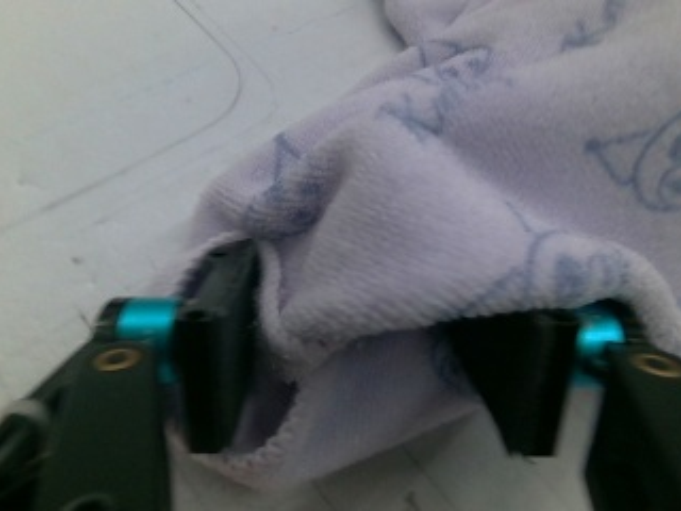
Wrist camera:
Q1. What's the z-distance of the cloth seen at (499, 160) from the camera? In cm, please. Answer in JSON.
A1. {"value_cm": 8.5}

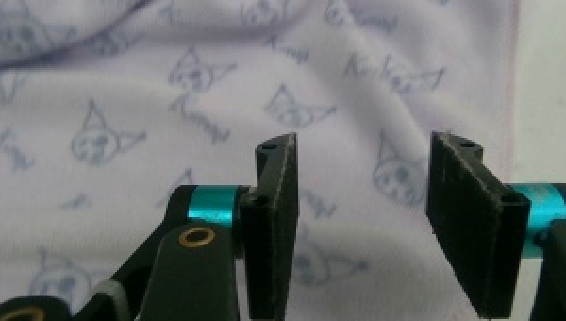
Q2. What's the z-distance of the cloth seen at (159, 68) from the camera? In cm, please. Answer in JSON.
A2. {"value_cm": 20.0}

